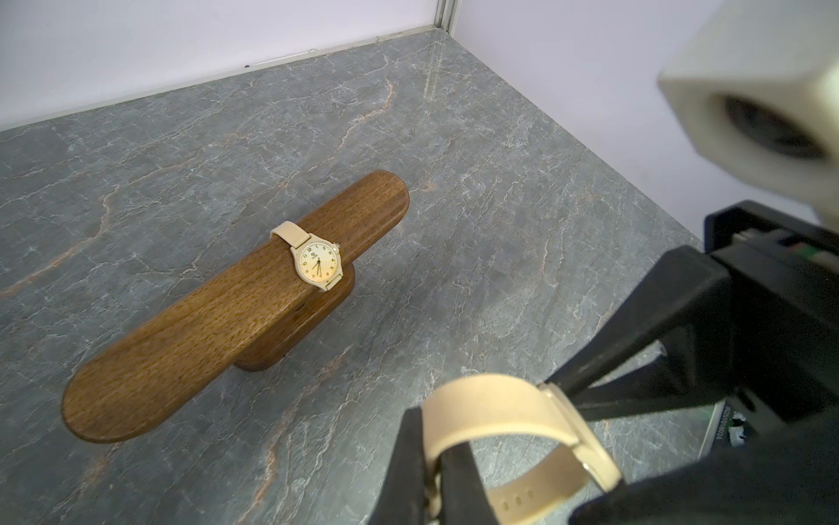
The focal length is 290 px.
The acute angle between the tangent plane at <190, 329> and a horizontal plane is 14 deg.
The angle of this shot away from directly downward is 32 deg.
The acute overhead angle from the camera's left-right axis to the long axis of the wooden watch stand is 50 deg.
